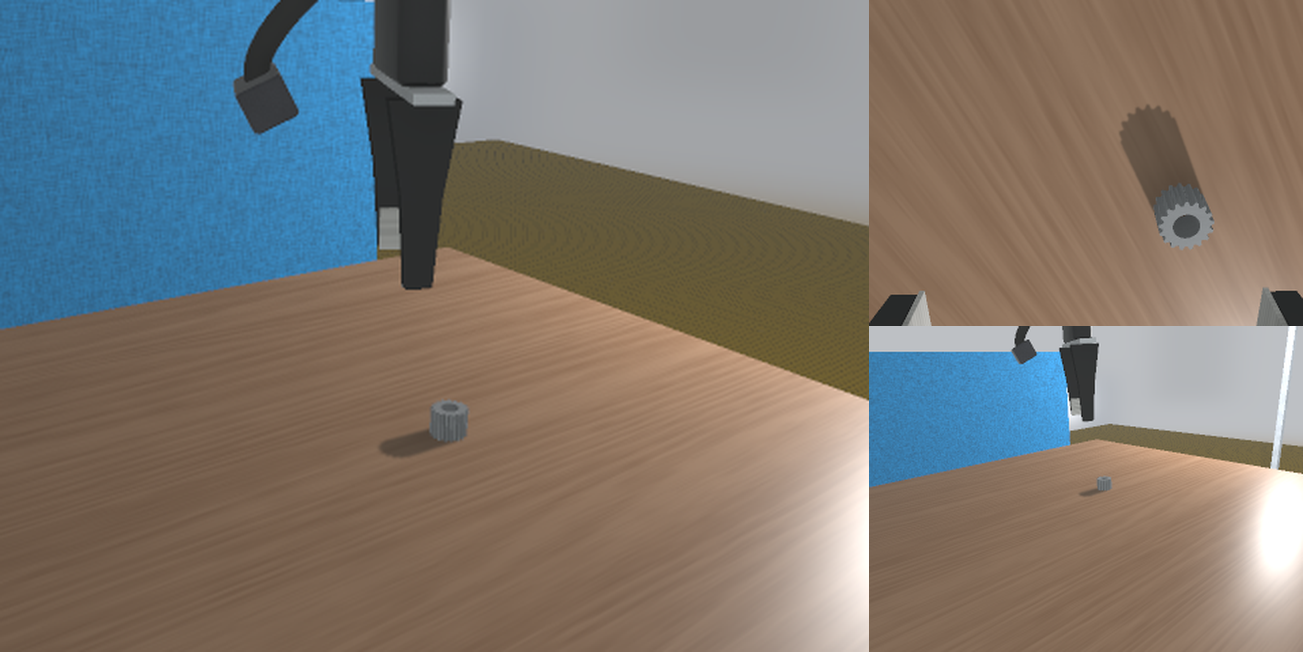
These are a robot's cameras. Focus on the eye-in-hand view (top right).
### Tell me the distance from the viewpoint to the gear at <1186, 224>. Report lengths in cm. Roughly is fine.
Roughly 25 centimeters.

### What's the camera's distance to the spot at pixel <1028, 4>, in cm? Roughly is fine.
Its depth is about 21 centimeters.

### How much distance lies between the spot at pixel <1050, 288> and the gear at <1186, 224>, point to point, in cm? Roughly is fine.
roughly 8 centimeters

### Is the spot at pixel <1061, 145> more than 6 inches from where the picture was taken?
Yes

